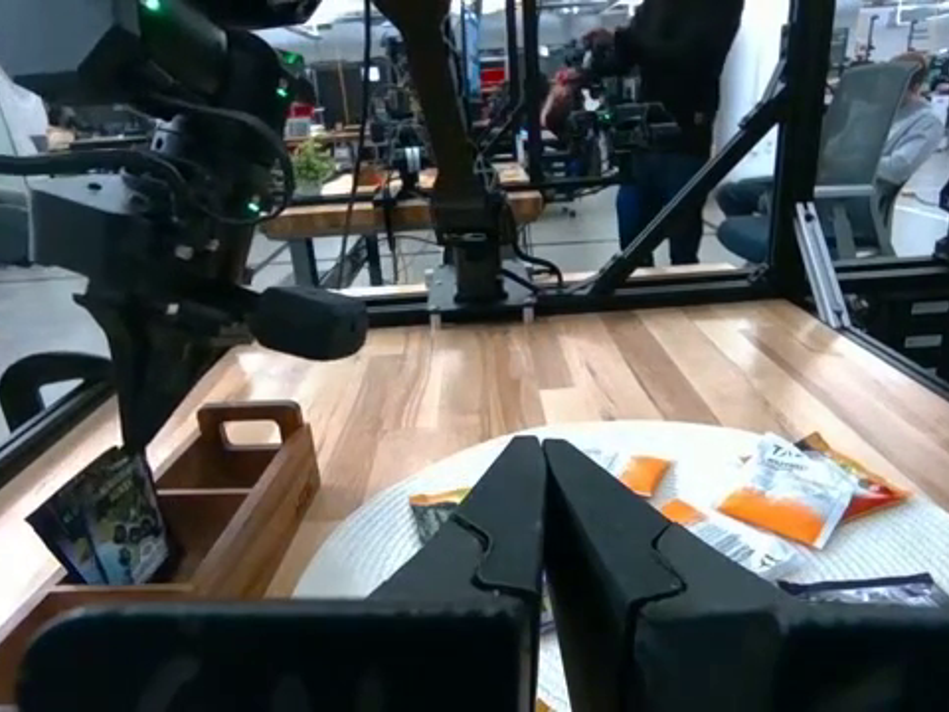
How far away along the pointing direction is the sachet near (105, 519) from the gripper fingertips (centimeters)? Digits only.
18
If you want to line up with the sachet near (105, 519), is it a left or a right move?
left
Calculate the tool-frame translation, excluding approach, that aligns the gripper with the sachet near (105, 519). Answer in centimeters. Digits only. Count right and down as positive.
(-21, 13)
